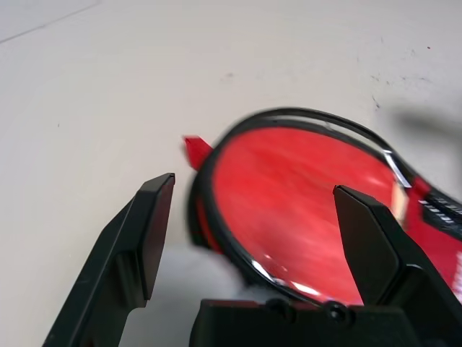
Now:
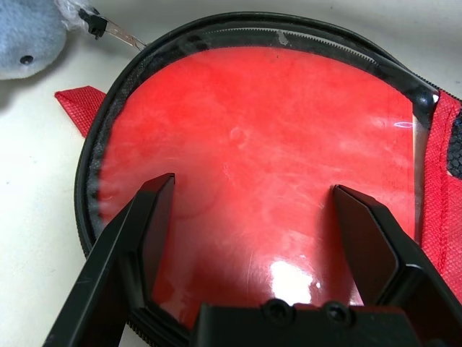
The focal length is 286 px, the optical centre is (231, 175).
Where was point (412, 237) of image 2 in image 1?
hidden
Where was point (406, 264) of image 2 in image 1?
on the gripper
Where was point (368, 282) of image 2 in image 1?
on the gripper
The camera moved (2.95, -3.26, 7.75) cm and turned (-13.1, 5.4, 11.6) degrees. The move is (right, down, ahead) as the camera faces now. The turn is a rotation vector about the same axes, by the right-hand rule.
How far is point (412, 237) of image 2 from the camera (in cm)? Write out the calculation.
Same point in image 1: hidden, so can't triangulate
Estimated depth ~ 12.7 cm
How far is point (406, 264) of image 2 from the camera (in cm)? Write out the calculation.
Same point in image 1: it moves with the camera, so can't triangulate
Estimated depth ~ 7.7 cm
